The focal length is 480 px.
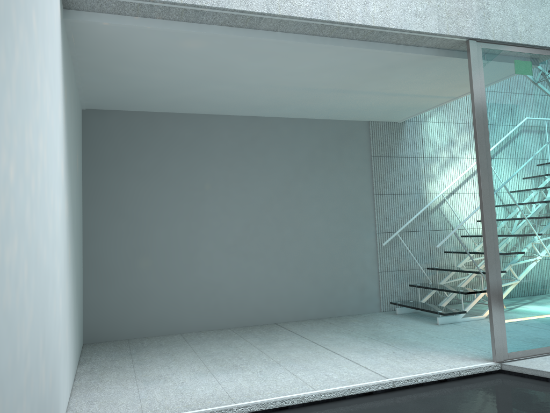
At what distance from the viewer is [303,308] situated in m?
4.63

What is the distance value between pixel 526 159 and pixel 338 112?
6.28 feet

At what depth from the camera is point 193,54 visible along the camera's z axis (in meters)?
3.03

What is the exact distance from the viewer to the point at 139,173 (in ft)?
14.0

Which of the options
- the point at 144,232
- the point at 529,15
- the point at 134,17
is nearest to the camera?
the point at 134,17

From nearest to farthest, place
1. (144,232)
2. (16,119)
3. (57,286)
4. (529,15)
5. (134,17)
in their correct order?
1. (16,119)
2. (57,286)
3. (134,17)
4. (529,15)
5. (144,232)

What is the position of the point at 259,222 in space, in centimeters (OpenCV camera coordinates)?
(-15, 32, 458)

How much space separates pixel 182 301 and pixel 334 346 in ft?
4.87

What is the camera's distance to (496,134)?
3098 millimetres

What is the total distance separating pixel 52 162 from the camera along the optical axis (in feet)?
6.26

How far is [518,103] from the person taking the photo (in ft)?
10.5

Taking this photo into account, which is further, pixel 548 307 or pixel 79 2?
pixel 548 307

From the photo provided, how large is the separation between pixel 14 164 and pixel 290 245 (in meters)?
3.65

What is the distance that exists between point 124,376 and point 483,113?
111 inches

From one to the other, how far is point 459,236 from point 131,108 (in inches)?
146

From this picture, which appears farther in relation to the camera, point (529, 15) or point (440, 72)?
point (440, 72)

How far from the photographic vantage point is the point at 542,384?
2.65m

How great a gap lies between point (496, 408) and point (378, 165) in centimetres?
303

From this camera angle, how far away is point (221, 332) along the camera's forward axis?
422 cm

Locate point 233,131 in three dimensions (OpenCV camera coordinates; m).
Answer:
(-0.40, -0.56, 4.59)

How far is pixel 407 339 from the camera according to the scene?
3643mm

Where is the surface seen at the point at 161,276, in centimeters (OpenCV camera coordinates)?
(-100, 77, 423)

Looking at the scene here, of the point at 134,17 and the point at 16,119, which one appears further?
the point at 134,17
